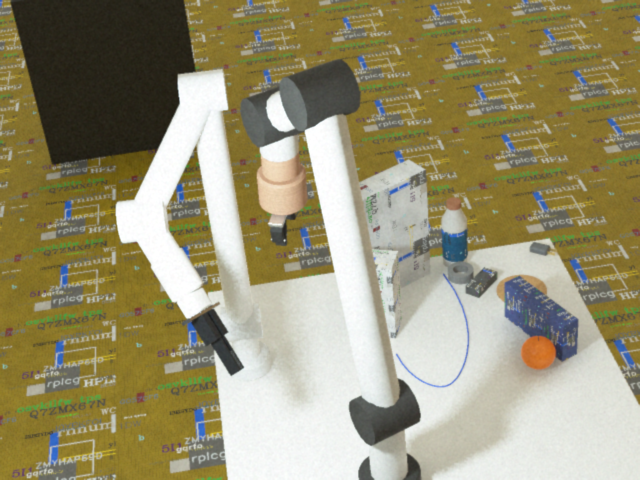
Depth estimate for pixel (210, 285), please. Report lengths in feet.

11.9 ft

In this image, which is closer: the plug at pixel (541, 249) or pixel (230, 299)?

pixel (230, 299)

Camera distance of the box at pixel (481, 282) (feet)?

8.0 ft

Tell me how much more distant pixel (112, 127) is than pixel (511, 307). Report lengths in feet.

6.3 ft

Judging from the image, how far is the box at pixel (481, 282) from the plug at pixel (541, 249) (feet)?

0.6 ft

